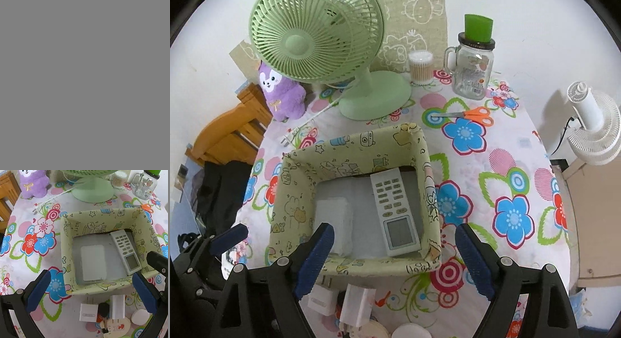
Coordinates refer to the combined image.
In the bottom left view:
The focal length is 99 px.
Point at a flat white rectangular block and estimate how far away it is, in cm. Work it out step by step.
Location: (94, 262)
Opposite edges: (91, 245), (95, 280)
Apparent span = √((95 − 91)² + (280 − 245)²) = 35 px
Actual span ≈ 7.9 cm
Depth = focal length × actual span / apparent span = 99 × 7.9 / 35 = 22.3 cm
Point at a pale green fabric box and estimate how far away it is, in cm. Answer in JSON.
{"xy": [67, 242], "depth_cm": 17.8}
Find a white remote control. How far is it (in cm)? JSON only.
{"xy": [125, 250], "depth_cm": 24.0}
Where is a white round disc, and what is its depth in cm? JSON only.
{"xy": [140, 316], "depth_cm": 18.1}
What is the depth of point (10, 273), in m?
0.217
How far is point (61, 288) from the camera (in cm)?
21.9
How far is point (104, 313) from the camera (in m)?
0.195
